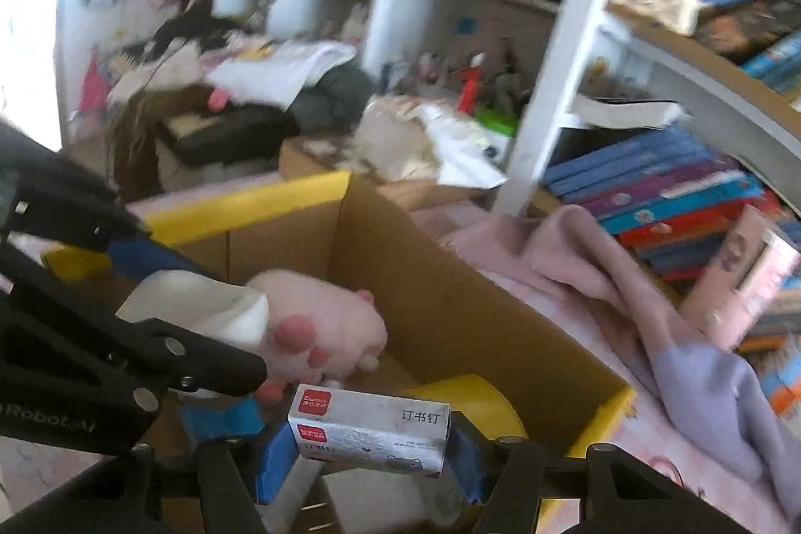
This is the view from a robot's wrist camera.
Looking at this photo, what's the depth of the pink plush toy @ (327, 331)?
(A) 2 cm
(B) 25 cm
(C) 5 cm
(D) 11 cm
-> B
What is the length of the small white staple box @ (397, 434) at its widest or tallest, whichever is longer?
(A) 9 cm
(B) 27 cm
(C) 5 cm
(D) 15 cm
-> C
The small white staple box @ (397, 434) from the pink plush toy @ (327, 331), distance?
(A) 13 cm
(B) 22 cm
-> A
